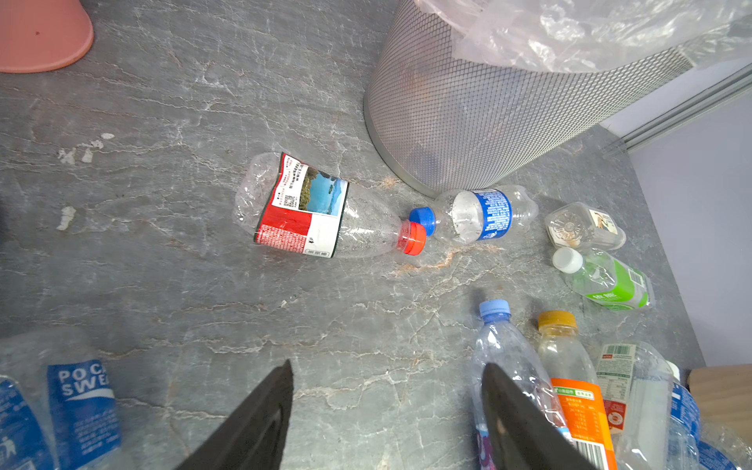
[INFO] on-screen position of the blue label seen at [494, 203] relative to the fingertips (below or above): above
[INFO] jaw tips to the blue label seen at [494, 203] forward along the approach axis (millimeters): 222
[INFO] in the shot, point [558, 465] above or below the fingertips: below
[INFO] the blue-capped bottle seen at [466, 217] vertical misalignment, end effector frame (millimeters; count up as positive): -32
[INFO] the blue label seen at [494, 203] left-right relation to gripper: right
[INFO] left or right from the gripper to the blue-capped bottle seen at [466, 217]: right
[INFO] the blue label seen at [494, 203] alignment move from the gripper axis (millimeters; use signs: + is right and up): (134, -21)
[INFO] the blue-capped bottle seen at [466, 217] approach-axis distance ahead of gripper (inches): 8.1
